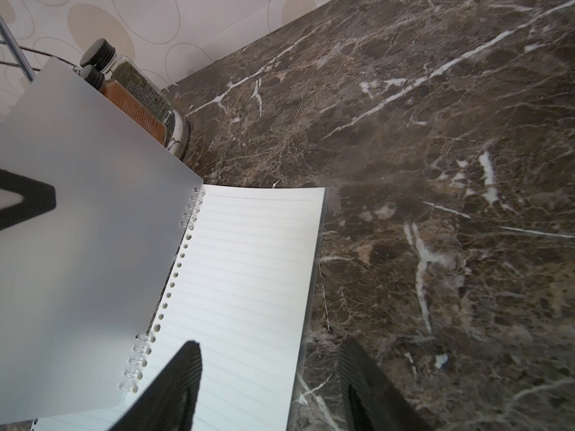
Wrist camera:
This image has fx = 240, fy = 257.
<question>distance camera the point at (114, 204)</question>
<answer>I'd estimate 19.0 cm.</answer>
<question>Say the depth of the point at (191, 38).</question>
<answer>Somewhere near 41.5 cm.</answer>
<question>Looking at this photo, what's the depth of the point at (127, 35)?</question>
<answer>The depth is 40.6 cm.</answer>
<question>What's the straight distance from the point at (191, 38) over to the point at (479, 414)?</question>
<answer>Estimated: 55.5 cm.</answer>
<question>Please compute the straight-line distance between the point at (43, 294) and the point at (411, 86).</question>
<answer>Roughly 34.0 cm.</answer>
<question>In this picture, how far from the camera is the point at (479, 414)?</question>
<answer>14.1 cm, roughly.</answer>
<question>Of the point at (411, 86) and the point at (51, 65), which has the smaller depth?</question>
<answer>The point at (51, 65), it seems.</answer>
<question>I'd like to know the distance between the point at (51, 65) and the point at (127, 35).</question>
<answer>Somewhere around 35.0 cm.</answer>
